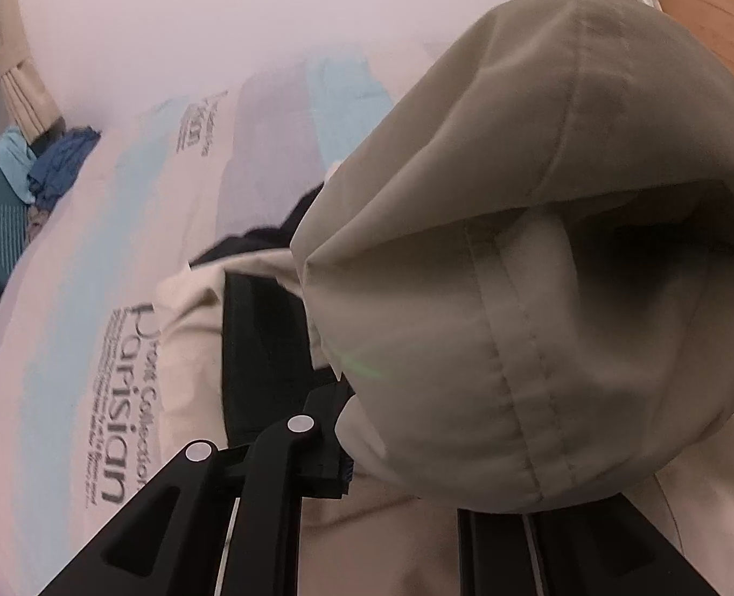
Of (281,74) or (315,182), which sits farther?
(281,74)

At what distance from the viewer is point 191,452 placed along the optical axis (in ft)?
0.219

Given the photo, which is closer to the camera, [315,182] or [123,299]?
[123,299]

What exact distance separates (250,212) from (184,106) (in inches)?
20.27

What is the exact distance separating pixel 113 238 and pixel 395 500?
0.455 m

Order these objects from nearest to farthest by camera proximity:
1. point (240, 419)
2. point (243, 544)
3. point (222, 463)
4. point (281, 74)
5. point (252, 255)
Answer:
point (243, 544)
point (222, 463)
point (240, 419)
point (252, 255)
point (281, 74)

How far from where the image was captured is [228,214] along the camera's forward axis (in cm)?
34.0

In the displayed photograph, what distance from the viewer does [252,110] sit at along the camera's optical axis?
1.707 feet

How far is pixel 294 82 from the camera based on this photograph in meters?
0.574

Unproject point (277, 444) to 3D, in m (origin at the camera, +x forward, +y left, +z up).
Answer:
(0.072, 0.021, -0.035)

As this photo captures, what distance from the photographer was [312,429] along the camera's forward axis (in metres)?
0.078

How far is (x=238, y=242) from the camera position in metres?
0.243

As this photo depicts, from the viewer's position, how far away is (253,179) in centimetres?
37.9

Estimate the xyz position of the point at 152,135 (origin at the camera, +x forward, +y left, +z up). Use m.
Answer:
(0.537, 0.460, 0.337)

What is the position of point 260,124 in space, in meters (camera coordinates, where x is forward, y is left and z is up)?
(0.487, 0.182, 0.289)

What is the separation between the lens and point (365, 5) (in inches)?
23.46

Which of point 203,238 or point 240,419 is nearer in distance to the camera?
point 240,419

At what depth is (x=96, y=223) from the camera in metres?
0.387

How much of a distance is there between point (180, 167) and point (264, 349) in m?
0.416

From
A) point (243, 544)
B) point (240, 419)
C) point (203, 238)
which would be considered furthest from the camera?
point (203, 238)

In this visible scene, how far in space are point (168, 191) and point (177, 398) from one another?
1.162 ft

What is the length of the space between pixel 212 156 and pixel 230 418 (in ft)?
1.421

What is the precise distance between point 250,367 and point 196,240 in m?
0.206
